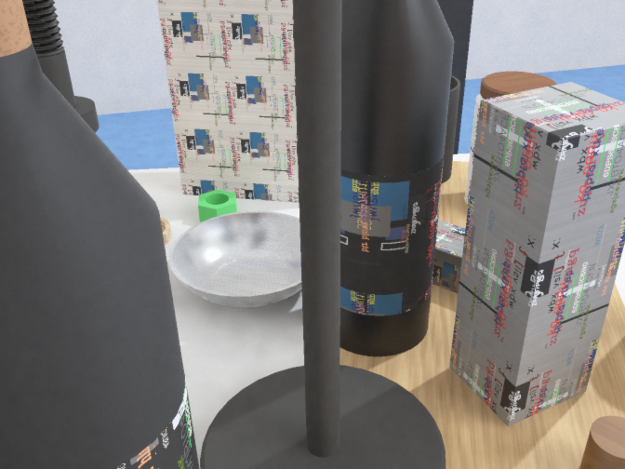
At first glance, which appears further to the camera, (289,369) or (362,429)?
(289,369)

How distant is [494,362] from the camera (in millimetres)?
448

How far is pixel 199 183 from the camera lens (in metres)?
0.743

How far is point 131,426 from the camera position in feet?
0.783

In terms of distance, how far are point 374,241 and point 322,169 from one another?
15.6cm

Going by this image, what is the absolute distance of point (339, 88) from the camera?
11.83 inches

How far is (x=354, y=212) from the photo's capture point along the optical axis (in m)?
0.456

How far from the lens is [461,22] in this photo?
2.533 m

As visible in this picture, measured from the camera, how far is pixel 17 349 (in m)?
0.203

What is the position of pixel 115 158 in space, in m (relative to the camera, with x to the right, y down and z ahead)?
(-0.067, -0.026, 0.230)

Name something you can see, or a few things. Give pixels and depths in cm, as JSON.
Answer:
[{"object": "nut", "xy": [216, 204], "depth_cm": 71.8}, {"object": "bowl", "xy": [240, 259], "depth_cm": 63.2}, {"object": "box", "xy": [544, 242], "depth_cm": 37.6}]

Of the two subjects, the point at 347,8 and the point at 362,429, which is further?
the point at 362,429

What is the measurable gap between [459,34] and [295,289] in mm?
2243

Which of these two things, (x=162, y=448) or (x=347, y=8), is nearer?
(x=162, y=448)

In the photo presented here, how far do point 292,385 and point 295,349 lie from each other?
0.058 m

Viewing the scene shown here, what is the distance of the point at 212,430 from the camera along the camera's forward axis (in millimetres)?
438

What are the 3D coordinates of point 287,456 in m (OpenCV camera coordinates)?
(-0.015, 0.138, 0.419)

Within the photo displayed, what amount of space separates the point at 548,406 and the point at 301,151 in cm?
27.6
